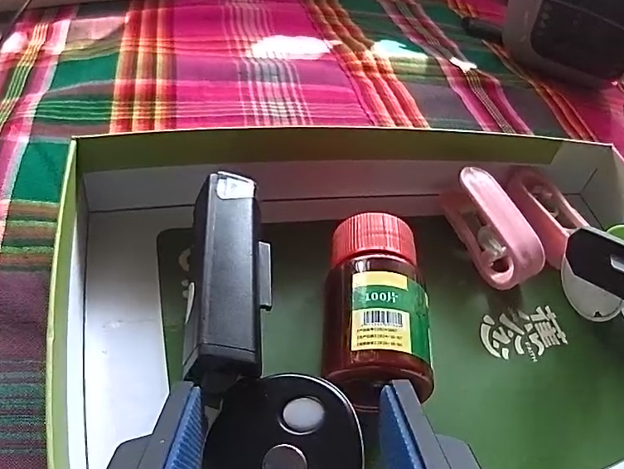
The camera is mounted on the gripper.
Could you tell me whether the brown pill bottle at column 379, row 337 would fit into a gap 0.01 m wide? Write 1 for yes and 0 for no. 0
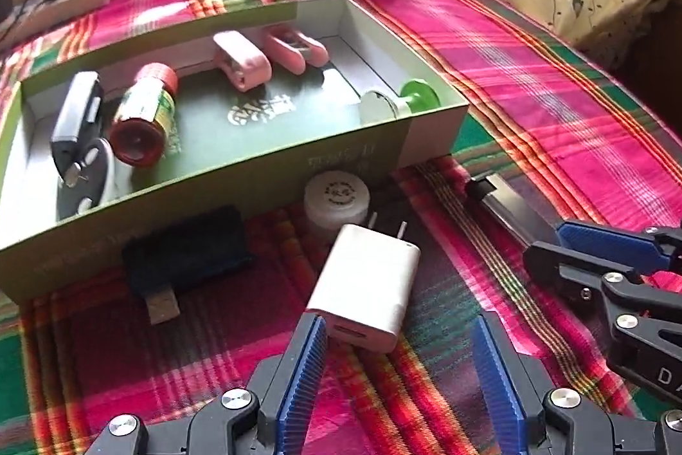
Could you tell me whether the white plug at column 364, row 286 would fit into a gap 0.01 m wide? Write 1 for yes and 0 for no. 0
